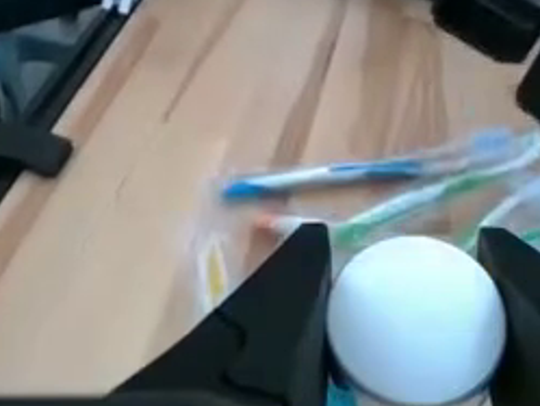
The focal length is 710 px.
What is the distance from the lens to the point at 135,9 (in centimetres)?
49.8

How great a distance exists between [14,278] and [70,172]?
71 millimetres

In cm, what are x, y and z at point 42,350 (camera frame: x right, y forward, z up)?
(-9.8, 32.4, -6.3)

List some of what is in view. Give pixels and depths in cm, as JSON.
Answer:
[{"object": "table", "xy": [124, 133], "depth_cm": 41.5}]

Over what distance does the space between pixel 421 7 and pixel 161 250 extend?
30.2 cm

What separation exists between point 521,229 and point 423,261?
0.989ft

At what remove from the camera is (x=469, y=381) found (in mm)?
84

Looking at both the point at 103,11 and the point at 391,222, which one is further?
the point at 103,11

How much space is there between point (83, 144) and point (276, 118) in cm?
11.4

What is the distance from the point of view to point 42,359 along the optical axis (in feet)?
1.056

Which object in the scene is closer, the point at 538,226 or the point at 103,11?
the point at 538,226

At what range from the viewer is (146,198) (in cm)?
38.5

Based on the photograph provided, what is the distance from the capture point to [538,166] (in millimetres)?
418

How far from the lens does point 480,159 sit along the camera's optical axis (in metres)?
0.417

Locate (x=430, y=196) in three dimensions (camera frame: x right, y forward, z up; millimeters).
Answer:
(89, 385, 4)

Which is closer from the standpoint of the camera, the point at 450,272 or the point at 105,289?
the point at 450,272

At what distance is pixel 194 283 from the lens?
0.354 metres

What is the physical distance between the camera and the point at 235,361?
2.65 inches
